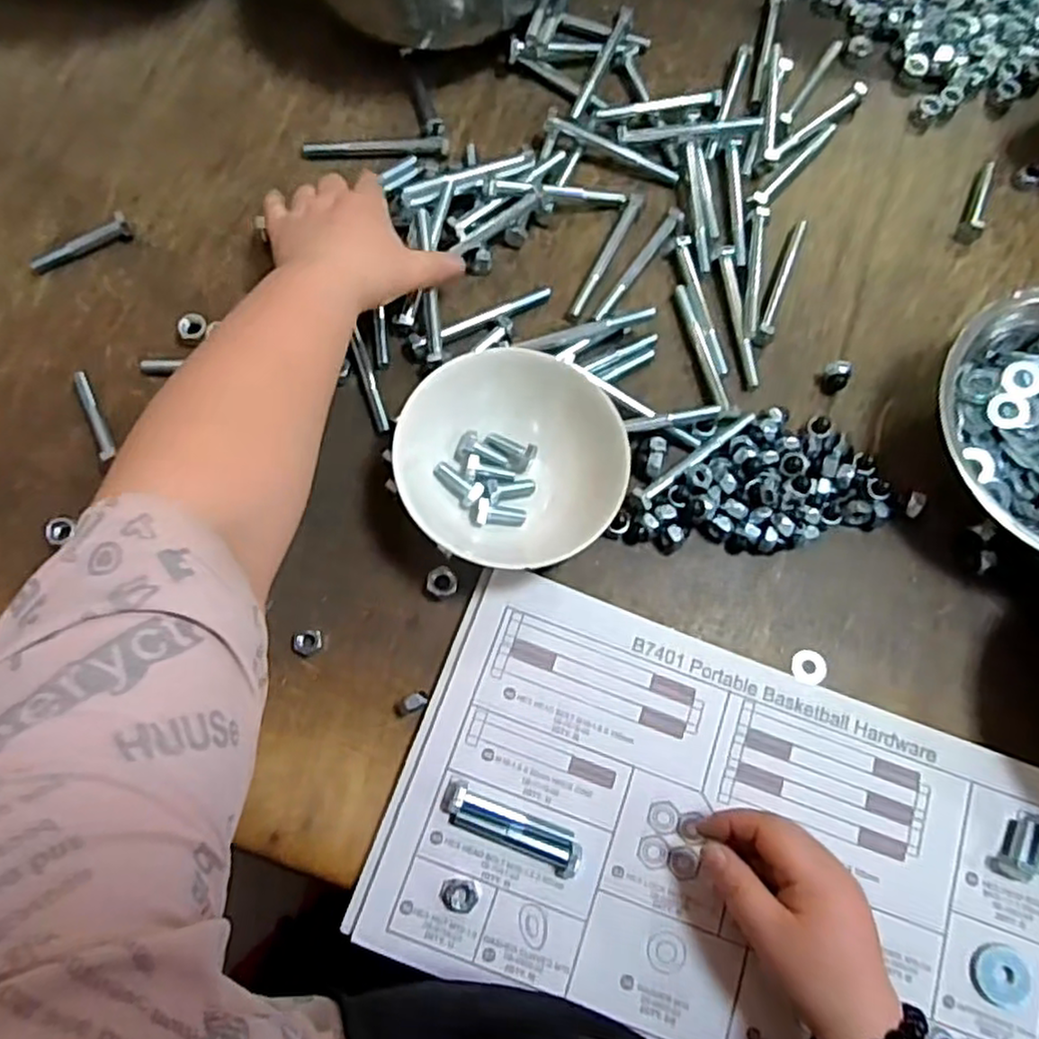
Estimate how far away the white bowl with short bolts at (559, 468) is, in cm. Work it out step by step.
Edge pixels: (391, 458), (631, 458)
Physical span: about 14.6 cm
Apparent span = 631 - 391 = 240 px
Focal length: about 700 px
Depth = focal length * physical span / apparent span = 700 * 14.6 / 240 = 42.6 cm
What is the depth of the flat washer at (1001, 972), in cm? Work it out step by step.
Edge pixels: (1001, 944), (1001, 1008)
Physical span: about 3.4 cm
Apparent span = 1008 - 944 = 64 px
Depth = focal length * physical span / apparent span = 700 * 3.4 / 64 = 37.2 cm
